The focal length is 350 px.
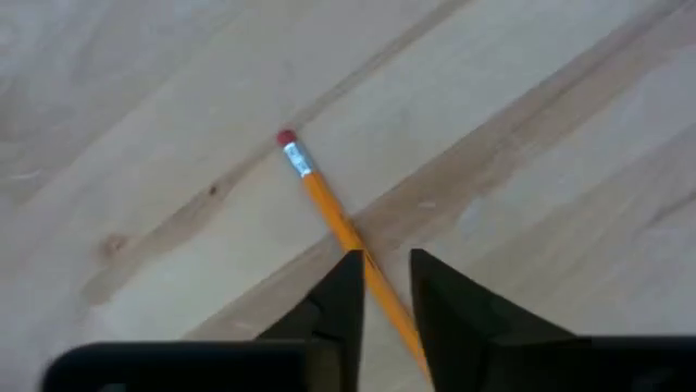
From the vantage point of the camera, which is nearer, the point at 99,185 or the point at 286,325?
the point at 286,325

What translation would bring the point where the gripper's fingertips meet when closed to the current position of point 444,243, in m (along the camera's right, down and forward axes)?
(0.029, -0.001, 0.036)

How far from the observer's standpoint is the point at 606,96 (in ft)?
0.435

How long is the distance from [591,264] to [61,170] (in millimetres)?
231

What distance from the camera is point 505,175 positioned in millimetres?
140

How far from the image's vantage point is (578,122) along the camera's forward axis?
0.443 feet

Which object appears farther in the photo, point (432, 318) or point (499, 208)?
point (499, 208)

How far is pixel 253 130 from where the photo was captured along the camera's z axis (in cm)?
14.5

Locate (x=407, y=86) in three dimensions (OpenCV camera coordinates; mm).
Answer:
(22, -44, 138)

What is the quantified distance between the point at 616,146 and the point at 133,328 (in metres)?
0.222

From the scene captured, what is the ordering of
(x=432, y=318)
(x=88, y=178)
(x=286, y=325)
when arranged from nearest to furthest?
(x=286, y=325)
(x=432, y=318)
(x=88, y=178)

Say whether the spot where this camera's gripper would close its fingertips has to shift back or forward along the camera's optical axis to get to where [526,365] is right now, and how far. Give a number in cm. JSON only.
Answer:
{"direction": "back", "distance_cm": 6.3}

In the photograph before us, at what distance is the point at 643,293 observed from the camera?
142 mm

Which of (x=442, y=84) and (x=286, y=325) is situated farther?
(x=442, y=84)

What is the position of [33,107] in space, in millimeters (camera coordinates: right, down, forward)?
(-138, -40, 152)

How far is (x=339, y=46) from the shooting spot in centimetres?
13.8

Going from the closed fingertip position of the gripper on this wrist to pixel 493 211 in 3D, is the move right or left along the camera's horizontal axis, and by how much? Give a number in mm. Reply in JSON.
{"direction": "right", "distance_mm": 48}

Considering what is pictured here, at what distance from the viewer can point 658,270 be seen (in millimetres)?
141

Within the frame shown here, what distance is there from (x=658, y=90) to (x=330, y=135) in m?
0.126

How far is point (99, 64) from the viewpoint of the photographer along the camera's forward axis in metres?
0.147

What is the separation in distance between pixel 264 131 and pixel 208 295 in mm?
78

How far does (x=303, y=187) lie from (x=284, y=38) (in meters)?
0.060

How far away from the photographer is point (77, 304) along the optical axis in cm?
16.4

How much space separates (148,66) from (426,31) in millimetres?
114

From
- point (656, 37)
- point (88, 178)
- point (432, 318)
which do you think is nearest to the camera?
point (432, 318)

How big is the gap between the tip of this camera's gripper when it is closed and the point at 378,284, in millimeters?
43

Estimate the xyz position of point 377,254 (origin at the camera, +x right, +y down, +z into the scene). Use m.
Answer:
(0.011, 0.023, 0.149)
